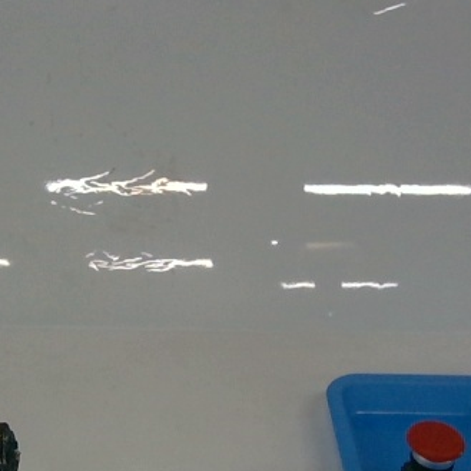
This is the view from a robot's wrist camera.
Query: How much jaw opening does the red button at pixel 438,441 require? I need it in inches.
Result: I'd put it at 1.5in.
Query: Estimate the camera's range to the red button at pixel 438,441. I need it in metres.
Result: The red button at pixel 438,441 sits about 0.397m away.
